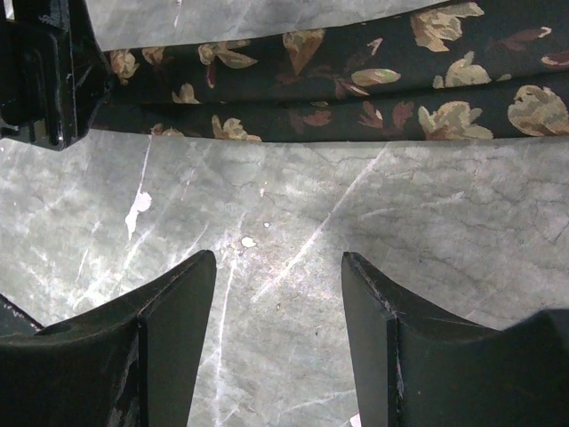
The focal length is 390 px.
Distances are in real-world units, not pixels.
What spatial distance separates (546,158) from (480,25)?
0.188ft

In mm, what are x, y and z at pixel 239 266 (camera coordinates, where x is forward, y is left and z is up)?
(215, 25, -29)

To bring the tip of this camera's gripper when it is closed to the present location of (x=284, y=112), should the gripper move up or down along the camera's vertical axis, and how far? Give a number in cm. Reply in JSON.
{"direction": "up", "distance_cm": 6.7}

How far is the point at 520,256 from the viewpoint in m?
0.154

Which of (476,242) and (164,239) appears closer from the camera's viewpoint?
(476,242)

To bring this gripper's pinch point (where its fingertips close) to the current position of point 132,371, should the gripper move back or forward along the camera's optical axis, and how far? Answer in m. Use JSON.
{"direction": "back", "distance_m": 0.074}

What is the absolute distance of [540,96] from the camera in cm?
13.9

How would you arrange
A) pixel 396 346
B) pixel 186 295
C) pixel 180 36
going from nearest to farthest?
pixel 396 346 < pixel 186 295 < pixel 180 36

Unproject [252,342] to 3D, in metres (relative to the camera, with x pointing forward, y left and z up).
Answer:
(0.215, 0.018, -0.071)

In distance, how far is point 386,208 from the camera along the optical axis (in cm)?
17.7

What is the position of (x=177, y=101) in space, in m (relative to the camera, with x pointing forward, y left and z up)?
(0.210, 0.058, 0.061)

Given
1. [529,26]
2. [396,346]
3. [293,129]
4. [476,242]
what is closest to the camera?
[396,346]

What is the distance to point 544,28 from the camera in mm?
134

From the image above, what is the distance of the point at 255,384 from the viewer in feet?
0.711

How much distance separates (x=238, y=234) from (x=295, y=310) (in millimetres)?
51

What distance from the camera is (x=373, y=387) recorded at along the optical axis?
0.091m

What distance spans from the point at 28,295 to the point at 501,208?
1.097 feet

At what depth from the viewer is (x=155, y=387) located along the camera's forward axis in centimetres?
8.7

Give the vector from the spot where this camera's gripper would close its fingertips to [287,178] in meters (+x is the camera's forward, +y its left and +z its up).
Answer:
(0.048, -0.004, 0.036)

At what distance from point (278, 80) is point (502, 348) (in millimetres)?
162

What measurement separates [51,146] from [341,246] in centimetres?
14.0

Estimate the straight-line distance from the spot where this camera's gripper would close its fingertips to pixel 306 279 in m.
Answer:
0.052

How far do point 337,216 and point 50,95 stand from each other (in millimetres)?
134

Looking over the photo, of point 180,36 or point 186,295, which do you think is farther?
point 180,36

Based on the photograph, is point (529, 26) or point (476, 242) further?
point (476, 242)

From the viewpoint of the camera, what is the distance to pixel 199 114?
208 millimetres

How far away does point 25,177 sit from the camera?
0.969 feet
